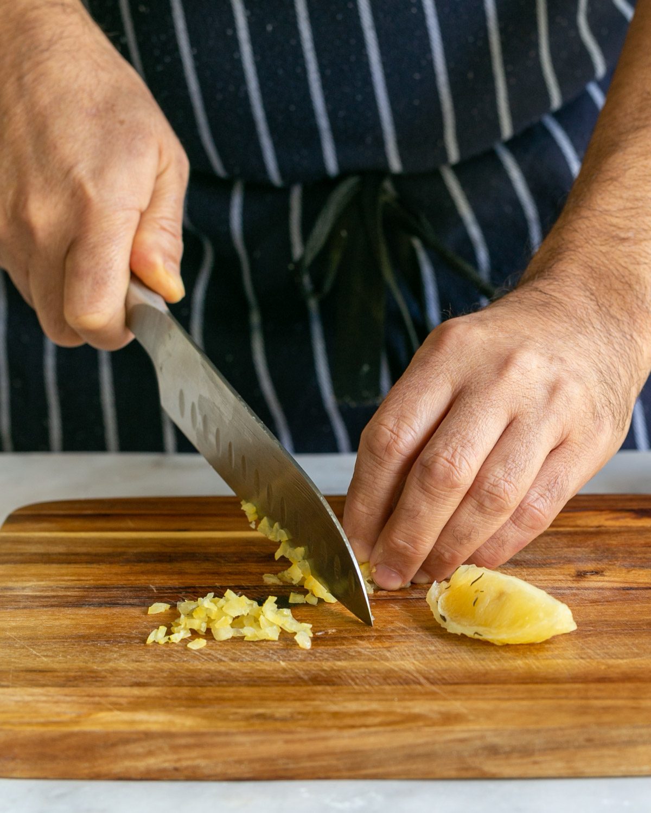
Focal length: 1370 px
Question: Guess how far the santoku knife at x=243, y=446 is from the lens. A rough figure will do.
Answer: Estimated at 58 centimeters.

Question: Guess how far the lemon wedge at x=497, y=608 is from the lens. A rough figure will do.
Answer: Estimated at 51 centimeters.

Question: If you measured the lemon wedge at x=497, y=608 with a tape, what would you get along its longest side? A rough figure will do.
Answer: It measures roughly 6 centimeters.

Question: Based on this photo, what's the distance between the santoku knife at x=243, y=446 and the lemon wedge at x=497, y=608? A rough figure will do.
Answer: The distance is about 13 centimeters.

